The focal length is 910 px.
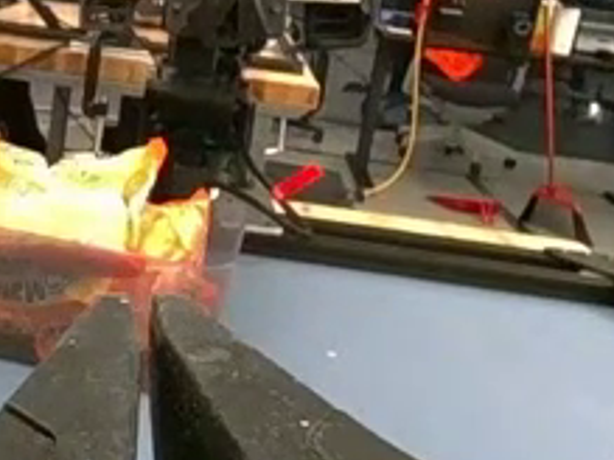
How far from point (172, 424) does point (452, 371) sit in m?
0.547

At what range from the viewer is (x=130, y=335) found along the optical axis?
9.2 cm

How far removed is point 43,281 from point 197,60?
0.286 metres

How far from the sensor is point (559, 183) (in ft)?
17.181

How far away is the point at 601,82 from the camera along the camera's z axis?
203.07 inches

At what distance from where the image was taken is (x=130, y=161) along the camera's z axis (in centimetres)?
54.0

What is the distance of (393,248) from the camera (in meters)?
0.810

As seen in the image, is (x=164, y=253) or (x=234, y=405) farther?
(x=164, y=253)

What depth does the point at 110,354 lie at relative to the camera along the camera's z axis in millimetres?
86

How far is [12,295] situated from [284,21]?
232 millimetres

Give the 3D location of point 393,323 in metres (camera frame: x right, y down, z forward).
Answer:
(0.057, 0.066, 0.681)

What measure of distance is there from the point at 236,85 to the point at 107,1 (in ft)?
0.462

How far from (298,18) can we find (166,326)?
1.742 ft

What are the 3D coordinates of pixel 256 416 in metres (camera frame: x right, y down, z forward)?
(-0.004, 0.015, 0.075)

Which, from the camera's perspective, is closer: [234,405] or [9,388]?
[234,405]

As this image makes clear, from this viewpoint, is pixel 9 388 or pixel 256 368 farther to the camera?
pixel 9 388

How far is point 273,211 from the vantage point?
31.26 inches

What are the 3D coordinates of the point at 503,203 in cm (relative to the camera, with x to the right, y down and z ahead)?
(89.7, -13.3, 473.4)

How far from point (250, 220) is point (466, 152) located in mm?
4478

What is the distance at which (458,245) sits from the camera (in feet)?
2.788

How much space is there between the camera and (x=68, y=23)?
195.5 cm
